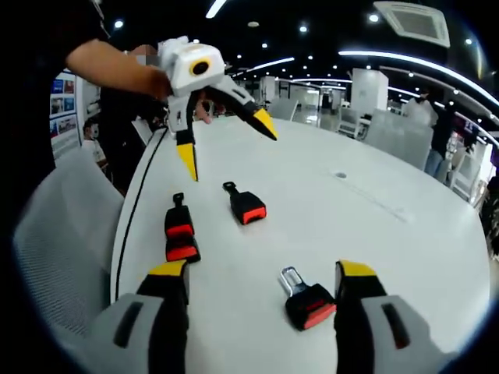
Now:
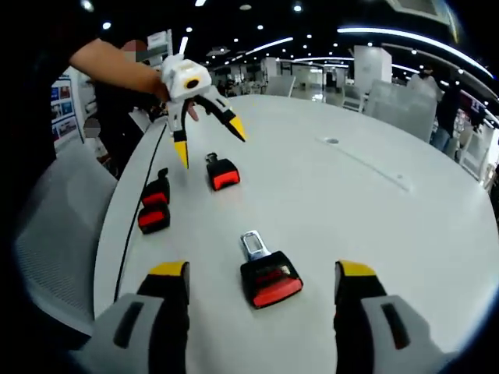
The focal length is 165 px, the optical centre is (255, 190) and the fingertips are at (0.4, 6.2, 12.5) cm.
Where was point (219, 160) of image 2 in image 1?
[241, 193]
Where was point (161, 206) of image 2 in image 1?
[189, 240]
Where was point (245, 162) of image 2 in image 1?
[265, 195]
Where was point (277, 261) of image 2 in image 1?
[319, 292]
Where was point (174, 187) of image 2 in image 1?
[195, 216]
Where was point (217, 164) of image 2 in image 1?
[241, 196]
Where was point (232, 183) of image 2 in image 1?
[259, 218]
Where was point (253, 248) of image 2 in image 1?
[291, 282]
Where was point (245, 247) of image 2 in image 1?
[285, 282]
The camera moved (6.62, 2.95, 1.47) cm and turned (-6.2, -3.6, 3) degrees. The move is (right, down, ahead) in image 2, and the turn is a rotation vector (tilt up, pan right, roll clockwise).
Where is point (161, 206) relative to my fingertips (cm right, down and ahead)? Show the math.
In image 1: (189, 240)
Lens distortion: too large to triangulate
Estimated depth ≈ 21.9 cm
Right of the camera ≈ -14.1 cm
Down from the camera ≈ 2.4 cm
Offset = (right, down, depth) - fingertips = (-14.1, 2.4, 21.9) - (0.4, 6.2, 12.5) = (-14.5, -3.8, 9.4) cm
Would the fingertips close on that exact spot? no
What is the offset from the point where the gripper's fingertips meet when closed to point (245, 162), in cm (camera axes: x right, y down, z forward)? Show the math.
In image 1: (265, 195)
Lens distortion: small
Without the rotation = (265, 195) rotated by (6.2, 3.6, -3) degrees = (275, 176)
Parallax in x = 275 - 245 = 30 px
Pixels from centre = 275 - 255 = 20 px
Depth = (focal length · move right - pixels from centre · move ahead) / parallax = (165 · 6.62 - 20 · 1.47) / 30 = (1092.3 - 29.4) / 30 = 1062.9 / 30 = 35.4 cm
Right of the camera ≈ -2.0 cm
Down from the camera ≈ -6.1 cm
Offset = (right, down, depth) - fingertips = (-2.0, -6.1, 35.4) - (0.4, 6.2, 12.5) = (-2.4, -12.3, 22.9) cm
Would the fingertips close on that exact spot? no
